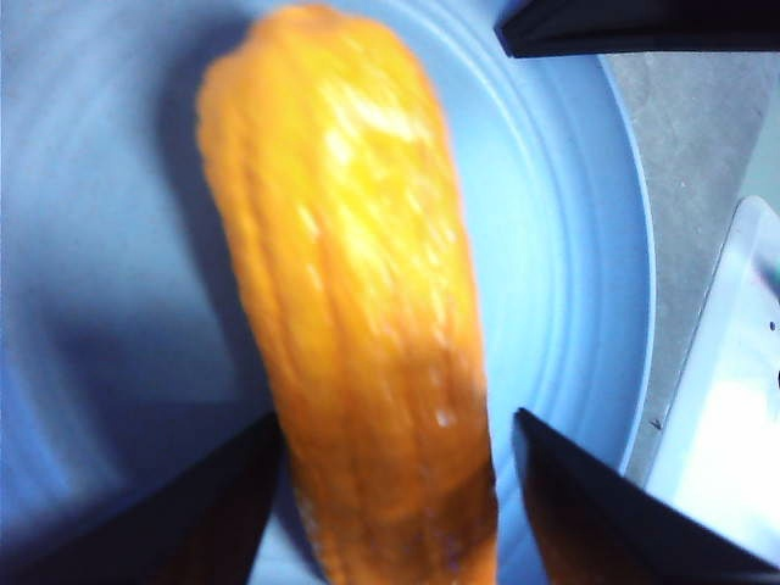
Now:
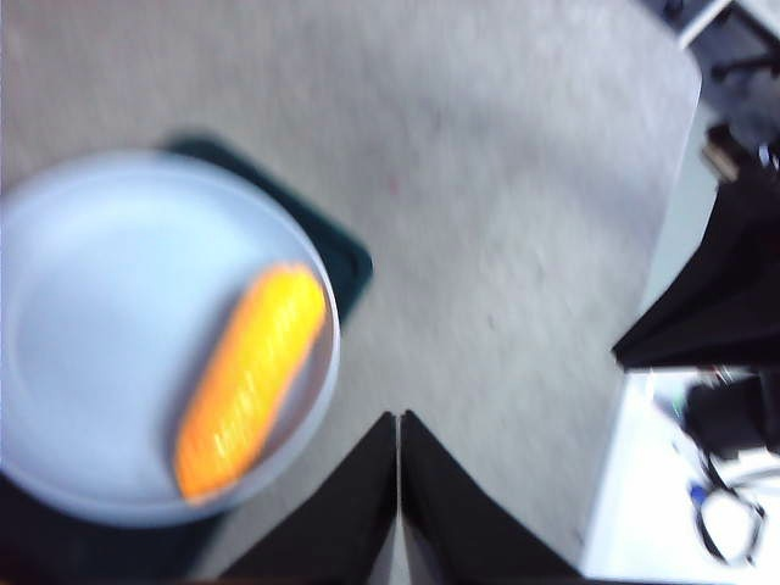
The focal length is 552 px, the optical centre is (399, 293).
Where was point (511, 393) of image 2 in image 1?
hidden
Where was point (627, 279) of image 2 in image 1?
[742, 109]
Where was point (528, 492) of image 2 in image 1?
hidden
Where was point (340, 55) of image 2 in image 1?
out of view
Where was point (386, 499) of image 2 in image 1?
on the gripper
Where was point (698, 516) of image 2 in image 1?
out of view
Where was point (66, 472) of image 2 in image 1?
out of view
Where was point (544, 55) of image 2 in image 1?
out of view
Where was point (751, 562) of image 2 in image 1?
out of view
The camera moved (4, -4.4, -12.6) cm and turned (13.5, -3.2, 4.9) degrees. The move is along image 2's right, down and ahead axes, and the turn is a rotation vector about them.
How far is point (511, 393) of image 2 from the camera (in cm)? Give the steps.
In image 1: hidden, so can't triangulate
Depth ≈ 42.5 cm
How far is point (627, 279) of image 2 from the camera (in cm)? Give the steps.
In image 1: (742, 109)
Lens distortion: small
Without the rotation = (742, 109) rotated by (-13.5, 3.2, -4.9) degrees = (754, 213)
Disparity in x = 754 - 627 = 127 px
Pixels from centre = 754 - 399 = 355 px
Depth = (focal length * move right - pixels from centre * move ahead) / disparity = (552 * 4 - 355 * (-12.6)) / 127 = (2208 - (-4473)) / 127 = 6681 / 127 = 52.6 cm
